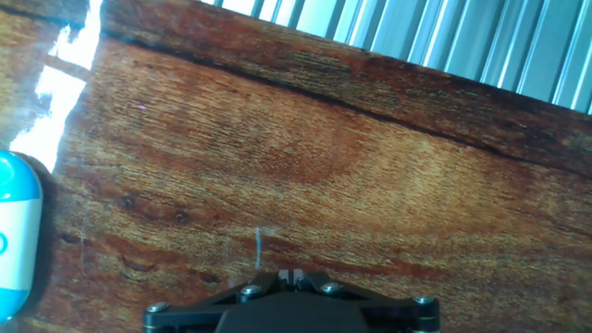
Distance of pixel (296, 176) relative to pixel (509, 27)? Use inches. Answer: 10.6
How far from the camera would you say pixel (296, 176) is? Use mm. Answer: 428
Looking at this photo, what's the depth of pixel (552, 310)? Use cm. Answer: 42.7
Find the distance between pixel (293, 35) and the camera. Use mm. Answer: 431
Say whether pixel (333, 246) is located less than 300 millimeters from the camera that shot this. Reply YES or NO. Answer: NO
